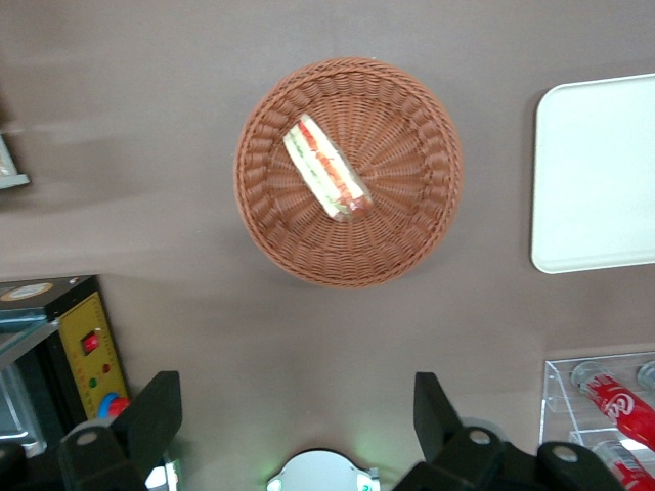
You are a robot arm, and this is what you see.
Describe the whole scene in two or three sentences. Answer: A grey surface is seen from above, with a wrapped sandwich in a brown wicker basket near the top and a white tray to the right. A black and yellow appliance sits at the lower left, and red-labelled bottles lie in a clear container at the lower right. Dark gripper parts reach in from the bottom edge.
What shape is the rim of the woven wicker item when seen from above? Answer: Its rim is round.
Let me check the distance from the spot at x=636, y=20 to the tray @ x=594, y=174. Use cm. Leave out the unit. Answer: 19.1
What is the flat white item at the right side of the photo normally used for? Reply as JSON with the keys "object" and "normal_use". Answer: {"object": "white tray", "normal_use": "carrying or serving food and other items"}
